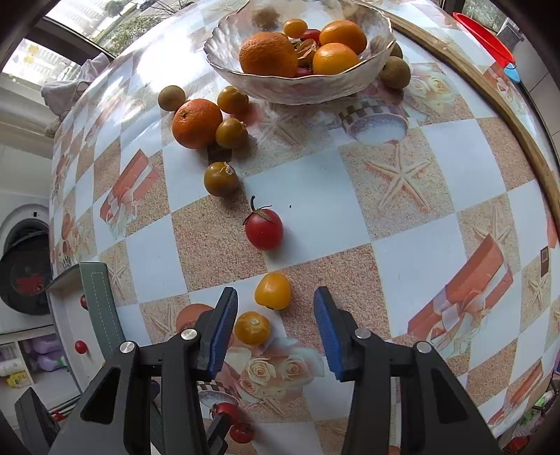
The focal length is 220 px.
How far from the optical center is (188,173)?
0.500ft

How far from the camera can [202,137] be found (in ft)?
0.426

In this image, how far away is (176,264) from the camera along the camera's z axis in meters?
0.153

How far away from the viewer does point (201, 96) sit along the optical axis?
154 millimetres

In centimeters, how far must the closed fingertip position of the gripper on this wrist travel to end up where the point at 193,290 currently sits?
6.4

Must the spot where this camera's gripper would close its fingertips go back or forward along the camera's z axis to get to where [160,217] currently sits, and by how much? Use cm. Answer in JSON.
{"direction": "forward", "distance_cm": 2.9}

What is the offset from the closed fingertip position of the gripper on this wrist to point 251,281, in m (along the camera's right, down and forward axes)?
(-0.016, -0.009, 0.008)

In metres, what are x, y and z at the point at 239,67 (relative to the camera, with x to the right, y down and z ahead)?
(-0.025, -0.125, 0.118)

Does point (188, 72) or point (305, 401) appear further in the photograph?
point (188, 72)

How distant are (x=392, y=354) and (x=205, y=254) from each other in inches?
5.04

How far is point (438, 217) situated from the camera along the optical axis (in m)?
0.107

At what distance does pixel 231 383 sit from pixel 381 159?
194mm

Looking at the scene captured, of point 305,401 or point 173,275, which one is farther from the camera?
point 173,275

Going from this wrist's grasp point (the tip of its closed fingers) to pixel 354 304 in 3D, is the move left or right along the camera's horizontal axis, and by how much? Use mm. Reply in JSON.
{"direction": "right", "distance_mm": 47}

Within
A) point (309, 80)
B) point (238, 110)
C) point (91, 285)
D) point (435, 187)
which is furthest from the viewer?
point (91, 285)

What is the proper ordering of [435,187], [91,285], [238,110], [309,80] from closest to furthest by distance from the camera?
[309,80] → [435,187] → [238,110] → [91,285]

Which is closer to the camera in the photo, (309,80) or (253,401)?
(309,80)

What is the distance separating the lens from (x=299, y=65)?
0.110 metres

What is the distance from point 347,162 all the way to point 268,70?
2.87 inches

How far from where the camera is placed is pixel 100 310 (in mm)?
156

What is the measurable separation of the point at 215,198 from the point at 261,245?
5.3cm

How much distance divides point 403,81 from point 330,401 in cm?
23.3

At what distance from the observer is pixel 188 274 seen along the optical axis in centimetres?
15.0

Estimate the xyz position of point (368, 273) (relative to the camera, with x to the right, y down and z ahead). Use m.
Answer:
(0.056, 0.020, 0.118)

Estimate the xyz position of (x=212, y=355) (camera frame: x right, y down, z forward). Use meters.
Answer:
(-0.022, 0.043, 0.068)

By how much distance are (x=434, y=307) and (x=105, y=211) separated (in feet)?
1.010

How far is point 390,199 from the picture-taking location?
115 millimetres
